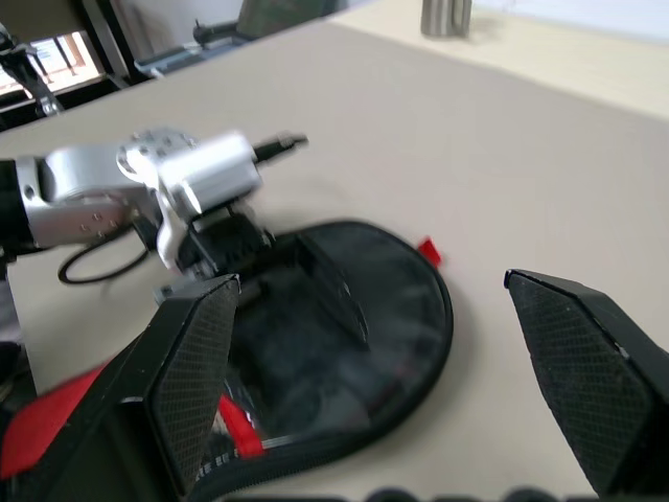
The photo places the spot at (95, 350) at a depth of 278 millimeters.
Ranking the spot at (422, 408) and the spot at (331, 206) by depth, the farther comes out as the spot at (331, 206).
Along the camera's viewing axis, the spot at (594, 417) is 70 millimeters out.
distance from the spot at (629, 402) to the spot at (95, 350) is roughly 301 millimeters
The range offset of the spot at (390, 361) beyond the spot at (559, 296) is 151 millimeters.
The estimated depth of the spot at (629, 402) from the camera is 62 millimeters.
